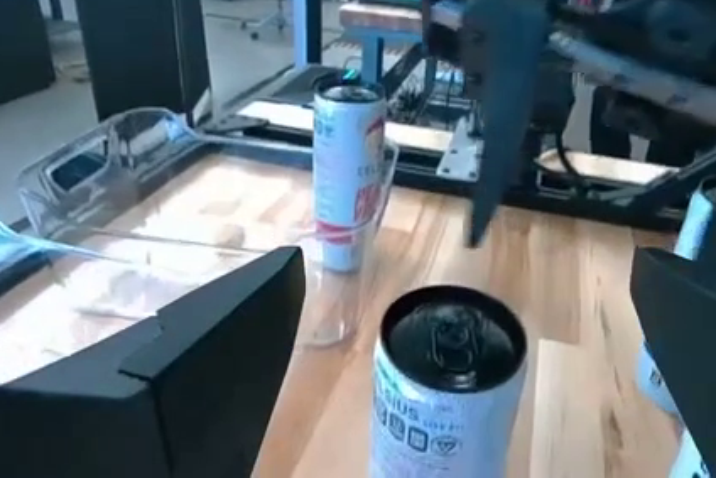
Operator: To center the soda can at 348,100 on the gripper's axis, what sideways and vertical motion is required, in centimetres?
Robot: Go 6.7 centimetres to the left and 2.6 centimetres down.
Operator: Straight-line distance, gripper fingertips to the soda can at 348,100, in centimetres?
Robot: Close to 30.2 centimetres.
